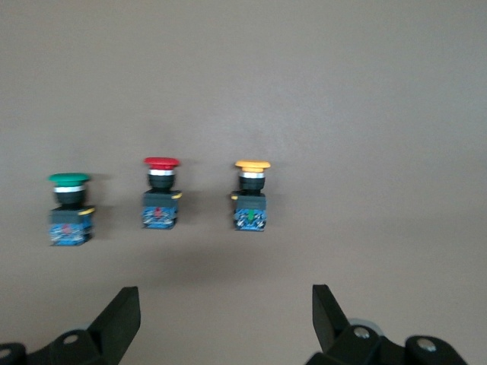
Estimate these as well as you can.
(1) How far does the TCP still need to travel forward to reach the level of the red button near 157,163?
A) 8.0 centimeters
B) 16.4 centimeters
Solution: B
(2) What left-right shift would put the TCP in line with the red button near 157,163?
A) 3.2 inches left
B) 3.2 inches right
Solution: A
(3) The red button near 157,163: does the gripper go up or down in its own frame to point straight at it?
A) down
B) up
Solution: B
